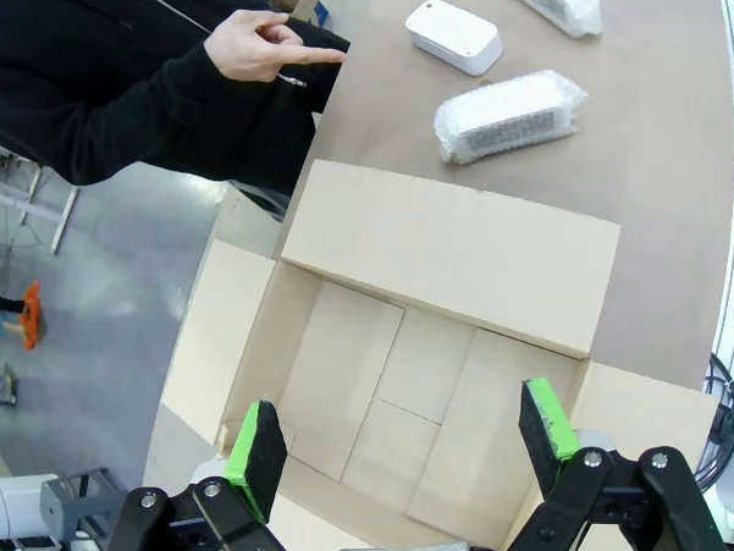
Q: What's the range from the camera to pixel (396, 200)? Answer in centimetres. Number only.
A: 45.1
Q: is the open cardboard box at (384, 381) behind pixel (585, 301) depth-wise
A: yes
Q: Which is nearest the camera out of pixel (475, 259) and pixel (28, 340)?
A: pixel (475, 259)
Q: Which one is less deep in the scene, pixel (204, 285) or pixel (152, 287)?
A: pixel (204, 285)
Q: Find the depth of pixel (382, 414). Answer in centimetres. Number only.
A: 52.1
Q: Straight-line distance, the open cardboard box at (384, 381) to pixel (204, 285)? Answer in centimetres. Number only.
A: 26.0
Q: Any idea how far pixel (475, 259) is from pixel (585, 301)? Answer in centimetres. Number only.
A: 11.0
